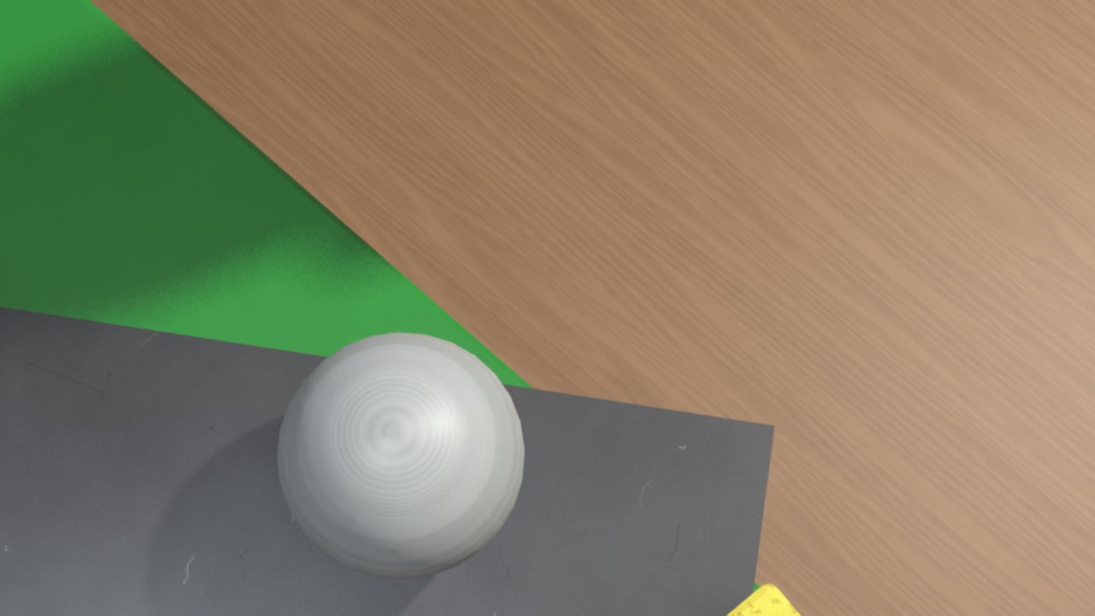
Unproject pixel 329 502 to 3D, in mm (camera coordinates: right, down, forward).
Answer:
(-56, 50, 521)

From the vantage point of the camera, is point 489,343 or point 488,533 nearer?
point 488,533

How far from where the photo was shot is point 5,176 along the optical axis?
60.4 cm

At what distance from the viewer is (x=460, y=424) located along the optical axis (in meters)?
0.522

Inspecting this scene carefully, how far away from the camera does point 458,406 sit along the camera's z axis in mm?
523

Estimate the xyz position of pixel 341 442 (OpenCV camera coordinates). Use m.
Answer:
(-0.053, 0.034, 0.518)

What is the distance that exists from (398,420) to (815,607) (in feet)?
2.453

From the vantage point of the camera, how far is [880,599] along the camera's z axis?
4.012 feet

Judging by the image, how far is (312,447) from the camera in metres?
0.523

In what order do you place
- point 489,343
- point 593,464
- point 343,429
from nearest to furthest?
point 343,429, point 593,464, point 489,343

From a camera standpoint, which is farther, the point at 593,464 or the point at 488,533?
the point at 593,464

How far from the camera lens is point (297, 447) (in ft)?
1.731

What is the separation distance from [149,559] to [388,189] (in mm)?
727

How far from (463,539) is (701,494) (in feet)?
0.275

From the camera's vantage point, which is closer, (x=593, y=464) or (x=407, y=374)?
(x=407, y=374)

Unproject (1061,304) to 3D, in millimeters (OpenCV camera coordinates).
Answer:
(322, -2, 1270)

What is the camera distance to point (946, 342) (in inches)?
49.73

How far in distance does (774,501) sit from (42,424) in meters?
0.718

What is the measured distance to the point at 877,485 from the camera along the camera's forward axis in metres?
1.240

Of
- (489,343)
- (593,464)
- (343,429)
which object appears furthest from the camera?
(489,343)

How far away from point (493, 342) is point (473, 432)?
2.423 feet

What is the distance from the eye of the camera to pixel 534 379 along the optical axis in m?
1.256

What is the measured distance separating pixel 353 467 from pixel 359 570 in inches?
1.44
